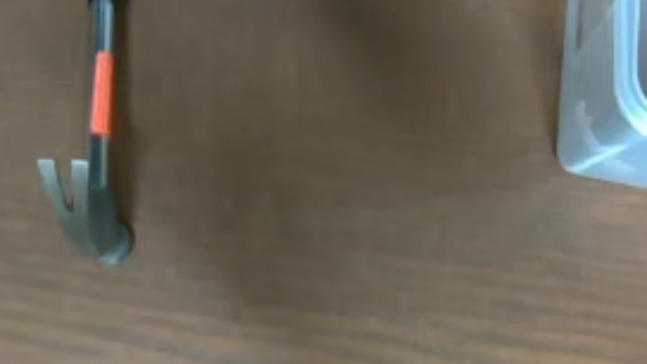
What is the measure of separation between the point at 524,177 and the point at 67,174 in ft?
0.632

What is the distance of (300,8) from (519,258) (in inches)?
5.76

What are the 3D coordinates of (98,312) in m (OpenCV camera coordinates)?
(-0.088, 0.052, 0.313)

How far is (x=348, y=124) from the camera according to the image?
0.338 m

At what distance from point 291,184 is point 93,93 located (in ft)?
0.279

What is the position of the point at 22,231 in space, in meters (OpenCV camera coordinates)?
(-0.118, 0.020, 0.319)

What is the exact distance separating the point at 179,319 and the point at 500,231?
13.9 cm

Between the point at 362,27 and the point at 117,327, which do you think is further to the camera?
the point at 362,27

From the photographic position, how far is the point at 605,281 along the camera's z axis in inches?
12.88

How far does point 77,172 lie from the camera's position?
0.302m

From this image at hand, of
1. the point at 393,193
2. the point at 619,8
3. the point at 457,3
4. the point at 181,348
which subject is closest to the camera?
the point at 619,8

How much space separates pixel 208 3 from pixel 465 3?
0.378ft

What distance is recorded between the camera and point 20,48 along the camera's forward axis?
0.336m

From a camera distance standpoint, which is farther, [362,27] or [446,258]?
[362,27]

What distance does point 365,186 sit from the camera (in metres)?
0.331

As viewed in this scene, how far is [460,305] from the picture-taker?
32.1 centimetres

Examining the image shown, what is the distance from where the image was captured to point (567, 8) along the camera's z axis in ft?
1.168

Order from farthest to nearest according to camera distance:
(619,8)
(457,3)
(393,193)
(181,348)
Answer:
(457,3) > (393,193) > (181,348) > (619,8)

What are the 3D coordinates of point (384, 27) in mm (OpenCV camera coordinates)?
(28, -69, 349)

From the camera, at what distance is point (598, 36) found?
28.2cm

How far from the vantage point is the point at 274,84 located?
1.115ft

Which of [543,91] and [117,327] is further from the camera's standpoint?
[543,91]

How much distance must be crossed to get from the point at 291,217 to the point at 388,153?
0.051 m
